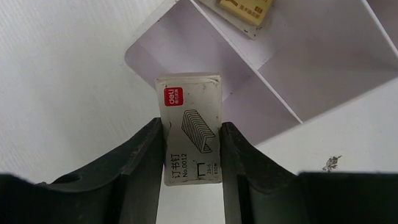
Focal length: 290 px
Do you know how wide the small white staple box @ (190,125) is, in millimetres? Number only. 27
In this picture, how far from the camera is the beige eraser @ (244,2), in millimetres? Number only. 191
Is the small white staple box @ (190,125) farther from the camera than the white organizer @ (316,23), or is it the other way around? white organizer
